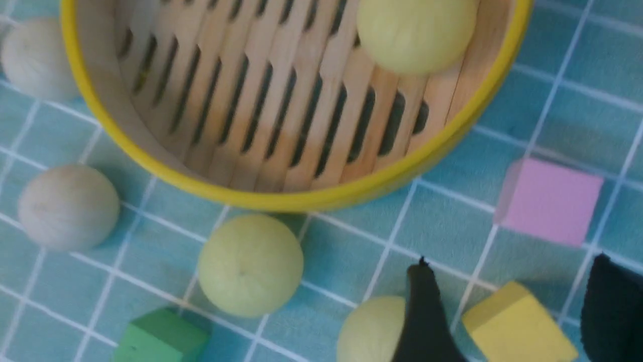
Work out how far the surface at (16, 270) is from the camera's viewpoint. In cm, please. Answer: I'd say 28.6cm.
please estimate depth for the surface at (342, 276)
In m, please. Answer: Approximately 0.255m.
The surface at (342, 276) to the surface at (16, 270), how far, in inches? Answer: About 8.1in, straight-line.
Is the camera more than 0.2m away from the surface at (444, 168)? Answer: Yes.
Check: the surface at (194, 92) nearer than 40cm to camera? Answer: Yes.
